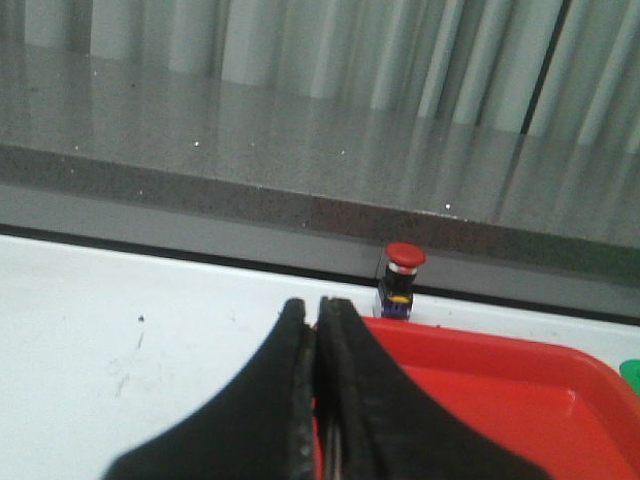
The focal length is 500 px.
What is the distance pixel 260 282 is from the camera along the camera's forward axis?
1.744ft

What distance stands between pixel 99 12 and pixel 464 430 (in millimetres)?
1197

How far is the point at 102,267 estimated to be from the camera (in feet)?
1.652

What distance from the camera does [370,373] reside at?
0.086m

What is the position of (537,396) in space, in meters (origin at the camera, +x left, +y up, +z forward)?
(-0.182, -0.131, 0.433)

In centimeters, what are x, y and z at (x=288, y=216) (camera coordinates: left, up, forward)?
(3.3, 2.5, 52.7)

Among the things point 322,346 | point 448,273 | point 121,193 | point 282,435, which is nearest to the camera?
point 282,435

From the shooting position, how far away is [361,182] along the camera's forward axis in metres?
0.591

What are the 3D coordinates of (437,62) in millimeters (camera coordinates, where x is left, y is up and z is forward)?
(-252, 383, 1081)

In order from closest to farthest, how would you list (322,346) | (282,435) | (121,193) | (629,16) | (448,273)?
1. (282,435)
2. (322,346)
3. (121,193)
4. (448,273)
5. (629,16)

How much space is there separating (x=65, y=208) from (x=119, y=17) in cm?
70.6

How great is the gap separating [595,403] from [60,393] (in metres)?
0.408

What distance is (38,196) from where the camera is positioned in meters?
0.520

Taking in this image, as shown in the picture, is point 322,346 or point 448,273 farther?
point 448,273

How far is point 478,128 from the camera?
1.126 m

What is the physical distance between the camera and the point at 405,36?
1.067m

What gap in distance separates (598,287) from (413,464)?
595mm

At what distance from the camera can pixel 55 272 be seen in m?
0.481

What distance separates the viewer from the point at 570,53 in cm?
107.1

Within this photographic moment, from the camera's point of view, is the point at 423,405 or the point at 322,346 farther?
the point at 322,346

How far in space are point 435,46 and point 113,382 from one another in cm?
96.2

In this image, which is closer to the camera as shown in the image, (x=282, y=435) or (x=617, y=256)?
(x=282, y=435)

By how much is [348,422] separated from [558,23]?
4.012 feet
